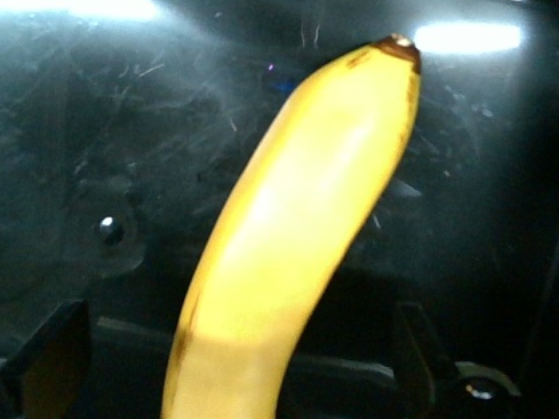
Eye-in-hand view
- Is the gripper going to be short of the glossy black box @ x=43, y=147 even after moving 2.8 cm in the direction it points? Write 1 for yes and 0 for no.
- 0
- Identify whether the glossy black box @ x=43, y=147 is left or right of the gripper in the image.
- left
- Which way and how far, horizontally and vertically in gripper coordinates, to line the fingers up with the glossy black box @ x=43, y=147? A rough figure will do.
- left: 7 cm, up: 6 cm
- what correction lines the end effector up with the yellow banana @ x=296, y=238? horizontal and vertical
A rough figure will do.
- right: 2 cm, up: 4 cm
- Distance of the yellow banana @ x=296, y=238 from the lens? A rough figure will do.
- 13 cm
